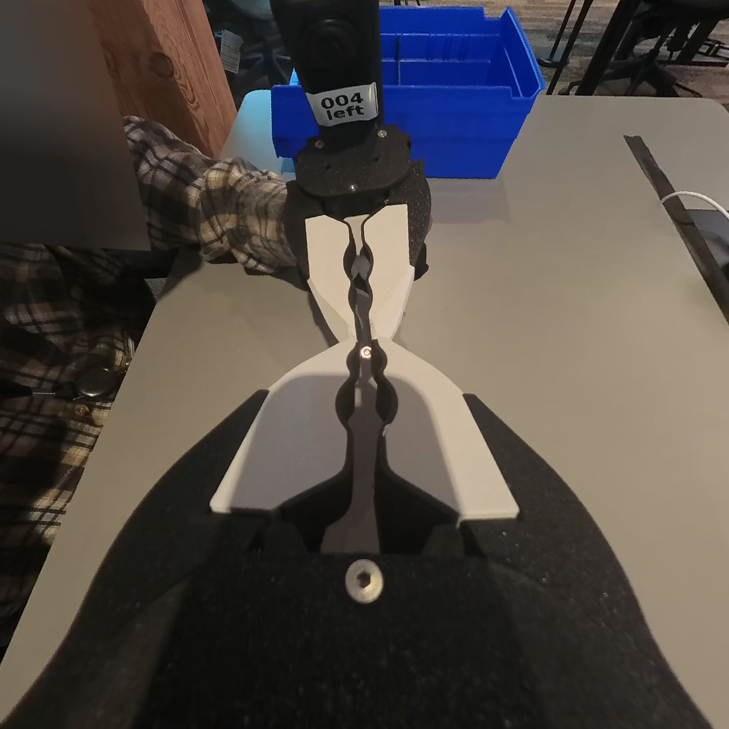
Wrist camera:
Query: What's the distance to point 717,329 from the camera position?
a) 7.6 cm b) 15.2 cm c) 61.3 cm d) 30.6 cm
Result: d
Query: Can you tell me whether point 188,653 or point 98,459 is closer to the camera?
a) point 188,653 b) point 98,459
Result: a
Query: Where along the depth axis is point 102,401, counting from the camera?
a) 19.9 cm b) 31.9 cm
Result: b
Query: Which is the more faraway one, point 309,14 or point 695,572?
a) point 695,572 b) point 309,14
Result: a
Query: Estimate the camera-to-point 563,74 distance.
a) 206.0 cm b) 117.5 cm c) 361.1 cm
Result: a
